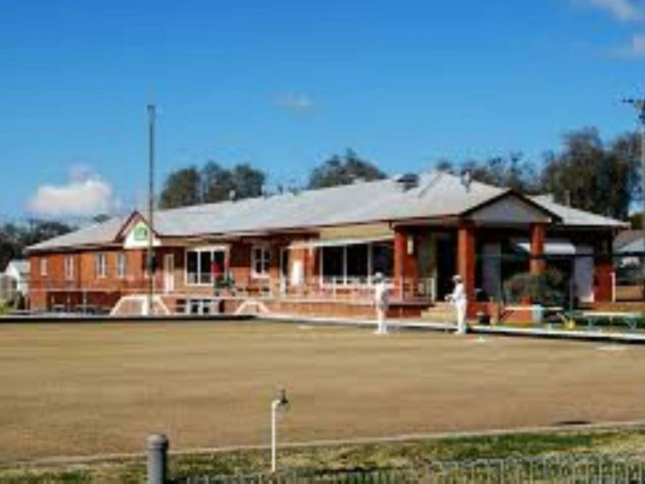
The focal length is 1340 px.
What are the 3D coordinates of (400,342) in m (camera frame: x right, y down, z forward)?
(1.75, 2.25, 29.97)

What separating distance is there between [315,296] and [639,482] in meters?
43.1

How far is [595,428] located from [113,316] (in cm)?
3221

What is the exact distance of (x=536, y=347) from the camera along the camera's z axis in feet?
90.7

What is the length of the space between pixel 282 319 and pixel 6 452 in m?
32.8

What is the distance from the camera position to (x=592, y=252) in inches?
2203

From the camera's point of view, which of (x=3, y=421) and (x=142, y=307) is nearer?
(x=3, y=421)

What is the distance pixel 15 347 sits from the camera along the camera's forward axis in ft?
88.6

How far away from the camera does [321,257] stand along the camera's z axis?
180 feet

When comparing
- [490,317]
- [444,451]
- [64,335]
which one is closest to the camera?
[444,451]

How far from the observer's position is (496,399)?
16656mm

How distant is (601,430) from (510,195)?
116 feet

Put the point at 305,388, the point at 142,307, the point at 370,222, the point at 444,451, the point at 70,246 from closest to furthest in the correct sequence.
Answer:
the point at 444,451 < the point at 305,388 < the point at 370,222 < the point at 142,307 < the point at 70,246

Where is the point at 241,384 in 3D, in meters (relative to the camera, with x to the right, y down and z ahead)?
(-1.11, 1.96, 18.42)

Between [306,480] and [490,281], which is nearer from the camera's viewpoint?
[306,480]

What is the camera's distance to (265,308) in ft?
174

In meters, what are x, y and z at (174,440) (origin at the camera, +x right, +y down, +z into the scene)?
(-1.38, 1.86, 12.53)

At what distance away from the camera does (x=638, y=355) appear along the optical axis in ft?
82.7

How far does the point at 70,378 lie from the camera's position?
19.2m

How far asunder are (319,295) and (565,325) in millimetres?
17903

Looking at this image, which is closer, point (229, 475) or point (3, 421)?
point (229, 475)

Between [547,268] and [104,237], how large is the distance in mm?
30813

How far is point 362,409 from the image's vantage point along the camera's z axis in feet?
50.4
